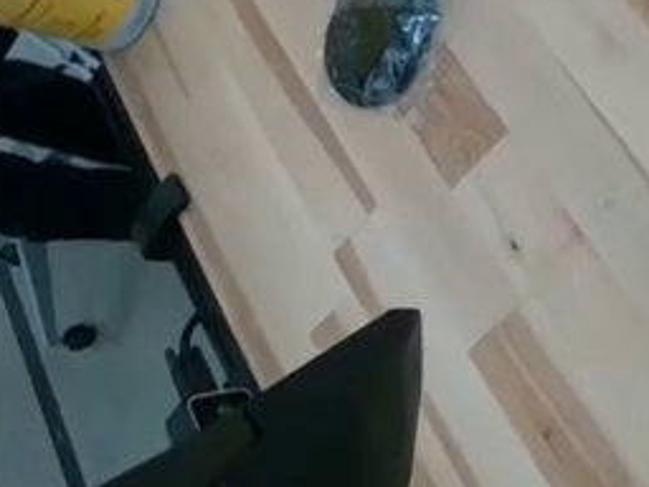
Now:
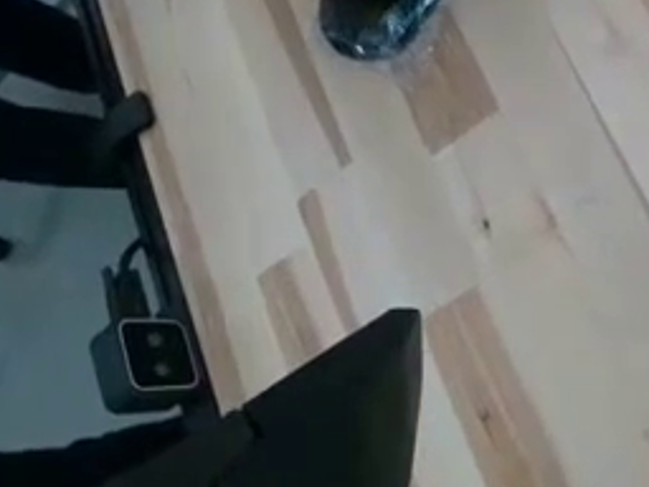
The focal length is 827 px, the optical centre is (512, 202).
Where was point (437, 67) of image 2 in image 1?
[441, 101]
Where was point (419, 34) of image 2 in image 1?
[418, 72]
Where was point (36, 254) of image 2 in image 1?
[119, 335]
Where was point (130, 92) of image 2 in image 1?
[163, 176]
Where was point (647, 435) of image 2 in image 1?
out of view
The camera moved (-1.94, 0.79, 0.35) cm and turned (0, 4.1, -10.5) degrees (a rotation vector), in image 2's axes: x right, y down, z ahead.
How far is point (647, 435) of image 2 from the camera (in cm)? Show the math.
Same point in image 1: out of view, so can't triangulate
Estimated depth ≈ 36.1 cm
